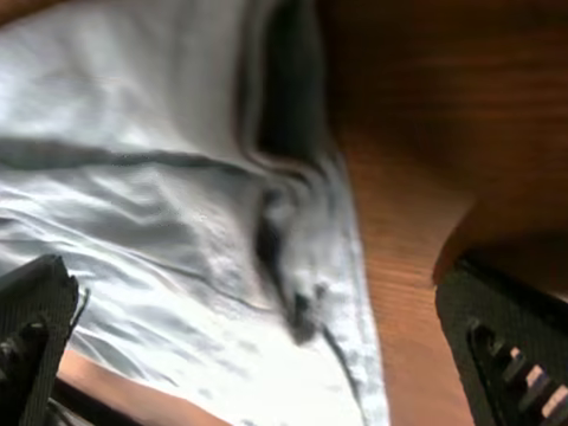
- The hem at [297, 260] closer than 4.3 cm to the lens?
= No.
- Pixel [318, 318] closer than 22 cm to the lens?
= Yes.
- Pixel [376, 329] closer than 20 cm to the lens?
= Yes.
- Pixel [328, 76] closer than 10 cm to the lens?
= Yes.
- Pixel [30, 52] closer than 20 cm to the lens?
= Yes.
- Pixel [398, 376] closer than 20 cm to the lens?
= Yes.
